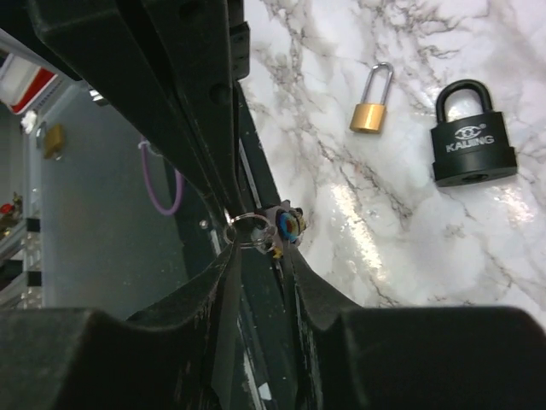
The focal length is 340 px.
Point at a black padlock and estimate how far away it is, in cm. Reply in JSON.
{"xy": [473, 137], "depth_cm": 25.5}
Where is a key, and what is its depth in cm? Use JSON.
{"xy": [286, 224], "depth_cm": 17.6}
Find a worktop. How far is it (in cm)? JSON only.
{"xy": [385, 222], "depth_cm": 30.8}
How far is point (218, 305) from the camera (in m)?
0.09
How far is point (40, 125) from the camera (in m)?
0.79
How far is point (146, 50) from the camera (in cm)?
9.7
